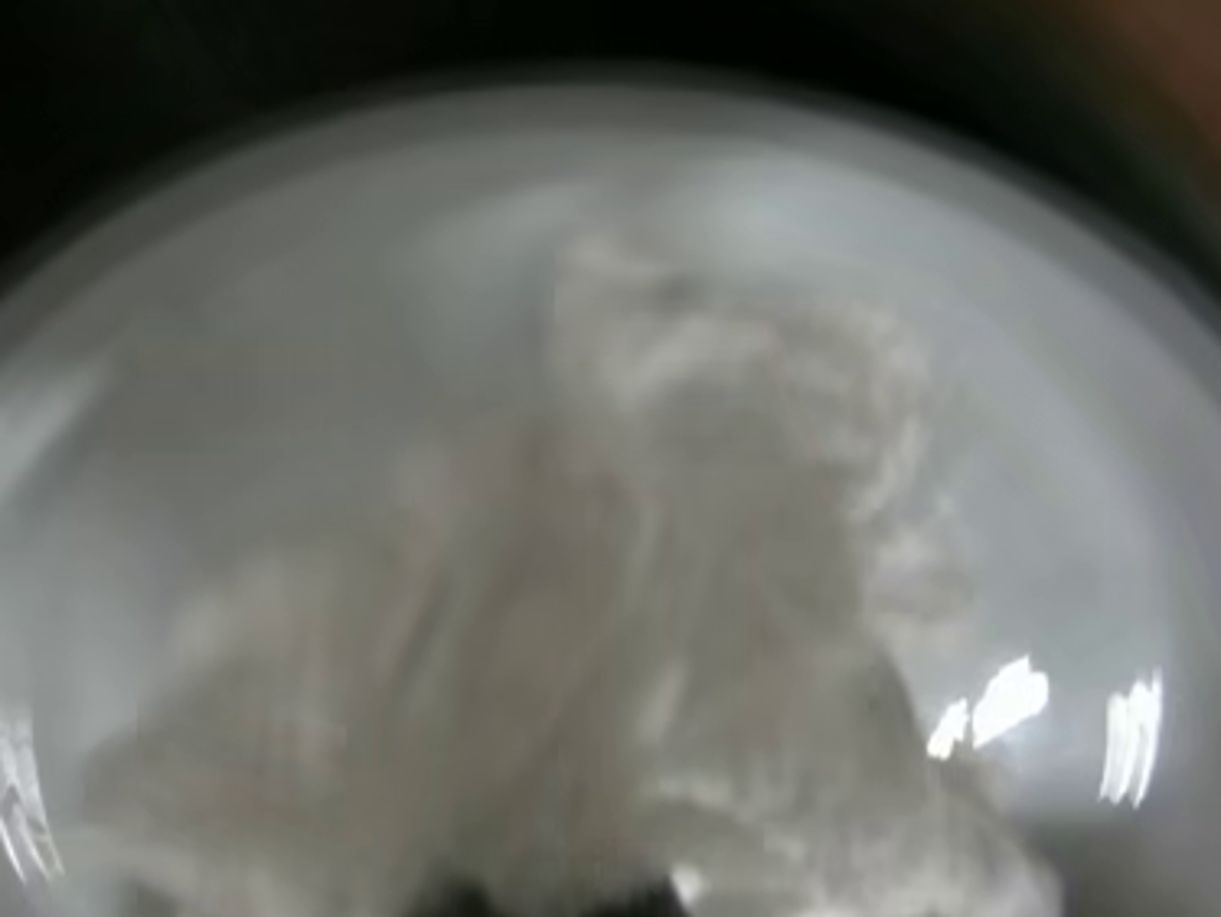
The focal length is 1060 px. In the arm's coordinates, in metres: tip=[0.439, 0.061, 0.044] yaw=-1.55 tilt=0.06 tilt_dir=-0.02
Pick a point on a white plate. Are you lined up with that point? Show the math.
White plate: at (269, 324)
Going straight down, the gripper lands at: (545, 613)
Error right in the picture ~ -0.032 m
Error up in the picture ~ 0.038 m
Picture right, in the arm's axes = (cos(yaw), sin(yaw)) = (cos(-1.55), sin(-1.55)) = (0.021, -1.000)
Picture up, in the arm's axes = (-sin(yaw), cos(yaw)) = (1.000, 0.021)
Move = error right * picture right + error up * picture up = -0.032 * (0.021, -1.000) + 0.038 * (1.000, 0.021) = (0.037, 0.033) m
New position = tip + move = (0.439, 0.061) + (0.037, 0.033) = (0.476, 0.094) m
Length of the move = sqrt(0.037**2 + 0.033**2) = 0.050 m
Lined up (within 0.02 m)? 0.050 >= 0.02, so no
